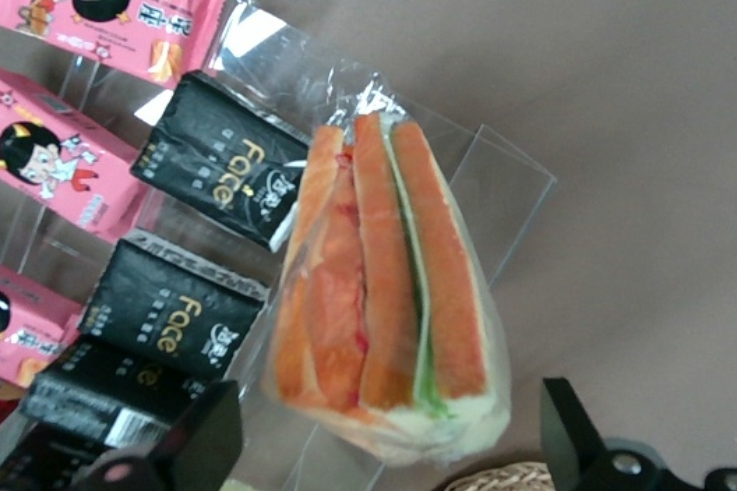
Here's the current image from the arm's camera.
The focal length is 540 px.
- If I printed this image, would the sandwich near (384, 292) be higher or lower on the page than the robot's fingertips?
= higher
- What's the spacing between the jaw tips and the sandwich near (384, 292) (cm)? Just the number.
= 3.6
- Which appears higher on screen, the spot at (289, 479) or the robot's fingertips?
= the robot's fingertips
